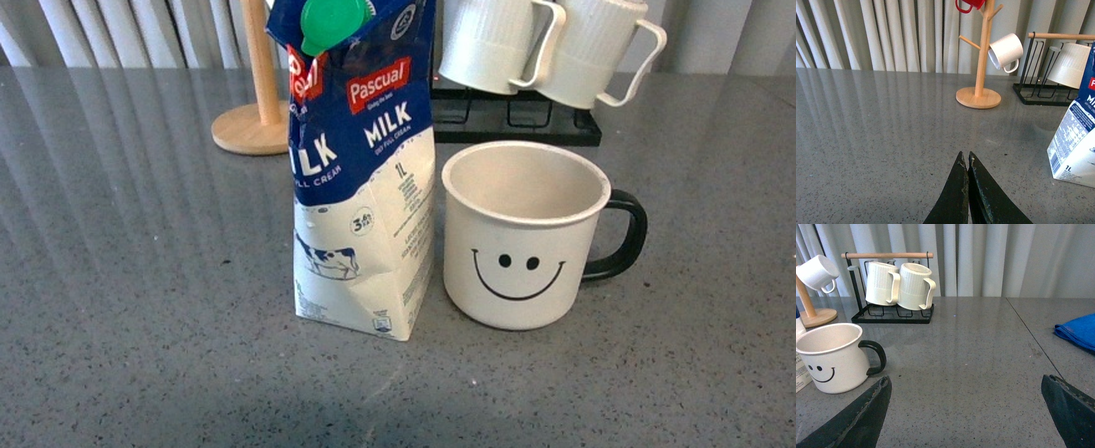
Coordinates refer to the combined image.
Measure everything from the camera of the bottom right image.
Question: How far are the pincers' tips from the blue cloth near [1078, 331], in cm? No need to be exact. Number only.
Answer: 42

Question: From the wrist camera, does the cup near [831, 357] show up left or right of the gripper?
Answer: left

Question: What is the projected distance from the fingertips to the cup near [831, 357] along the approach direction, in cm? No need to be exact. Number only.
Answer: 12

